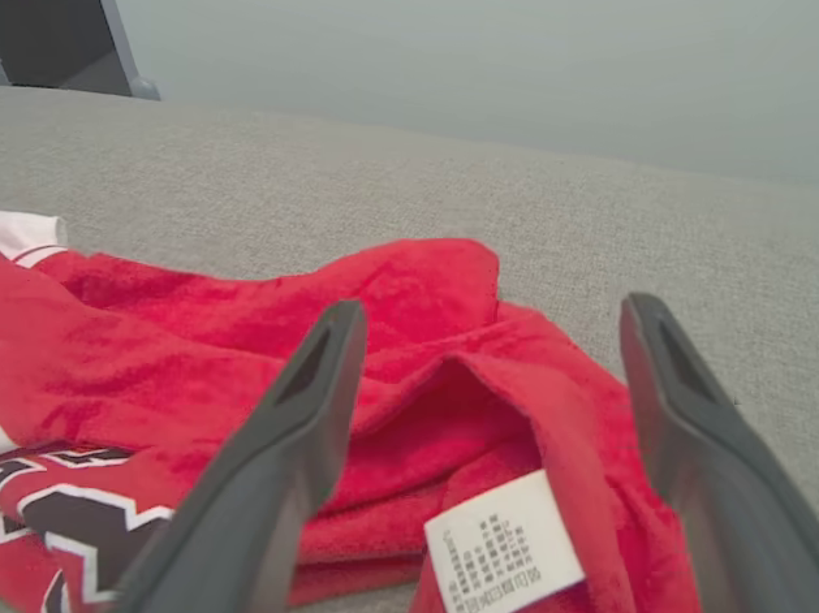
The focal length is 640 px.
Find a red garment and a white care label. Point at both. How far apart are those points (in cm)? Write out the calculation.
Red garment: at (111, 361), depth ~ 21.0 cm
White care label: at (499, 543), depth ~ 14.3 cm
Difference across the image ~ 12.9 cm
Depth difference = 21.0 - 14.3 = 6.7 cm
Straight-line distance = sqrt(difference across the image**2 + depth difference**2) = sqrt(12.9**2 + 6.7**2) = 14.5 cm
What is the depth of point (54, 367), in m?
0.201
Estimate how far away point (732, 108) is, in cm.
64.0
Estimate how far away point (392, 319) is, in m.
0.241
